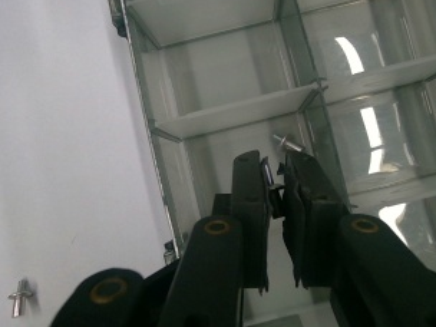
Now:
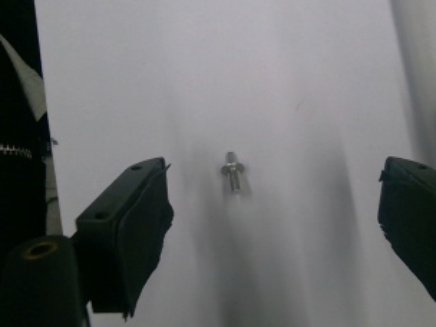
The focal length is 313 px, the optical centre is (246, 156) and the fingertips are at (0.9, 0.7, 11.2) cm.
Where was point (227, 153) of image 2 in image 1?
[18, 282]
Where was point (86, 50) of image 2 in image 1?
out of view
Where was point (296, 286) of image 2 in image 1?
out of view
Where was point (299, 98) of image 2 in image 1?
[73, 234]
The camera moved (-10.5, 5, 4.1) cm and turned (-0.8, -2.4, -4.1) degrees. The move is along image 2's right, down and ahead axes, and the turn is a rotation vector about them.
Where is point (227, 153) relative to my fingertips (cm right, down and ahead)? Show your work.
In image 1: (18, 282)
Lens distortion: small
With the camera's turn undone = (18, 282) rotated by (0.8, 2.4, 4.1) degrees = (31, 258)
Parallax in x = 31 - 227 = -196 px
Pixels from centre = 31 - 246 = -215 px
Depth = (focal length · move right - pixels from centre · move ahead) / parallax = (313 · (-10.5) - (-215) · 4.1) / (-196) = (-3286.5 - (-881.5)) / (-196) = -2405 / (-196) = 12.3 cm
Right of the camera = (x - centre x) · depth / focal length = (227 - 246) · 12.3 / 313 = -0.7 cm
Down from the camera = (y - centre y) · depth / focal length = (153 - 156) · 12.3 / 313 = -0.1 cm
From the fingertips = (right, down, depth) - fingertips = (-0.7, -0.1, 12.3) - (0.9, 0.7, 11.2) = (-1.6, -0.8, 1.1) cm
Would the fingertips close on that exact spot? maybe
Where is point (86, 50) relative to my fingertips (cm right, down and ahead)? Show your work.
In image 1: out of view, so can't triangulate
Estimated depth ≈ 12.8 cm
Right of the camera = (x - centre x) · depth / focal length = (86 - 246) · 12.8 / 313 = -6.5 cm
Down from the camera = (y - centre y) · depth / focal length = (50 - 156) · 12.8 / 313 = -4.3 cm
From the fingertips = (right, down, depth) - fingertips = (-6.5, -4.3, 12.8) - (0.9, 0.7, 11.2) = (-7.4, -5.0, 1.6) cm
Would the fingertips close on that exact spot? no
